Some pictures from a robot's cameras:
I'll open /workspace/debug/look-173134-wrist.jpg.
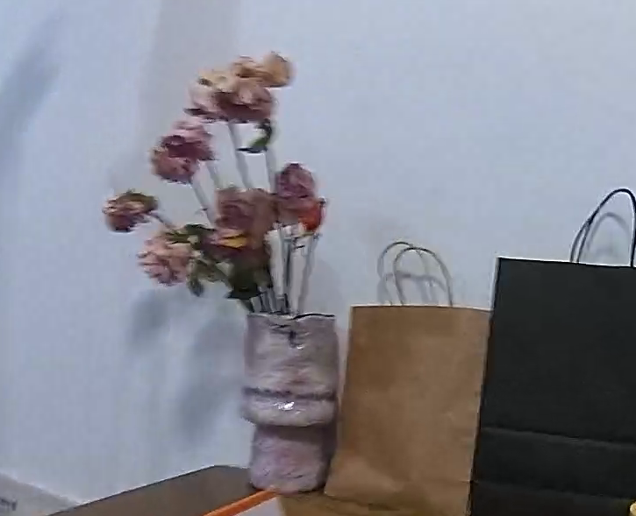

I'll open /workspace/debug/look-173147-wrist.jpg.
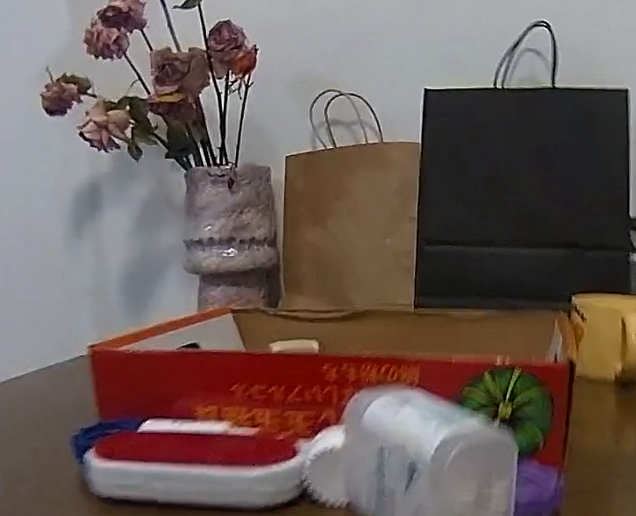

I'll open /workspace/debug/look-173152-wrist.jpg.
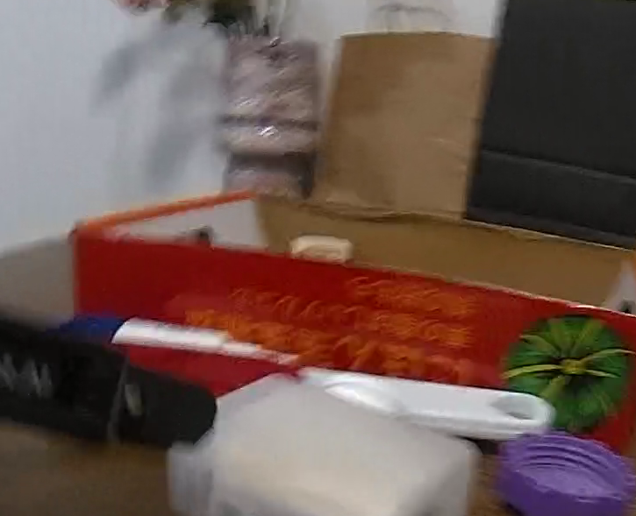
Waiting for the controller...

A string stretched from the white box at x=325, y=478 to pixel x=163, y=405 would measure 2.3 inches.
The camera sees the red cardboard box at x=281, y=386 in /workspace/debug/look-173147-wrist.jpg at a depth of 15.8 inches.
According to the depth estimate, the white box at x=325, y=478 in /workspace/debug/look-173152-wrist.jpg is 7.2 inches from the camera.
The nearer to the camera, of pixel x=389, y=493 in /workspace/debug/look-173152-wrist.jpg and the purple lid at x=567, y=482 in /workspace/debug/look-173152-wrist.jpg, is pixel x=389, y=493 in /workspace/debug/look-173152-wrist.jpg.
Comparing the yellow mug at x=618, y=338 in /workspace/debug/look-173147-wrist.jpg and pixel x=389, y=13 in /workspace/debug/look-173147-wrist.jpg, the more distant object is pixel x=389, y=13 in /workspace/debug/look-173147-wrist.jpg.
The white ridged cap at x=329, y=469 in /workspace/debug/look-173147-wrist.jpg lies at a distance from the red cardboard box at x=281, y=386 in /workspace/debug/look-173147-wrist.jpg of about 3.3 inches.
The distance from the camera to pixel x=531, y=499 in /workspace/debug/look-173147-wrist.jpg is 11.0 inches.
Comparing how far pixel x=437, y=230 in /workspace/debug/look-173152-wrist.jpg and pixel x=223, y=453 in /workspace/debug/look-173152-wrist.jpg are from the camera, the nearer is pixel x=223, y=453 in /workspace/debug/look-173152-wrist.jpg.
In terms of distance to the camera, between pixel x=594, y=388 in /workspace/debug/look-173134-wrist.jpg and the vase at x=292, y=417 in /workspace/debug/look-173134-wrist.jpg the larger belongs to the vase at x=292, y=417 in /workspace/debug/look-173134-wrist.jpg.
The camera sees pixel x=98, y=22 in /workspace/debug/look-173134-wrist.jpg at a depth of 52.4 inches.
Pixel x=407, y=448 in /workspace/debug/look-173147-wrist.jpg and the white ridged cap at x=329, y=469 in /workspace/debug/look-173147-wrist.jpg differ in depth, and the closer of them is pixel x=407, y=448 in /workspace/debug/look-173147-wrist.jpg.
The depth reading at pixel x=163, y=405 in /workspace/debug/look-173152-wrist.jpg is 6.0 inches.
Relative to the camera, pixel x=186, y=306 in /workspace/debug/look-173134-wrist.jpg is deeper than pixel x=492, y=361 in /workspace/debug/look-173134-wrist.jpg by 14.5 inches.
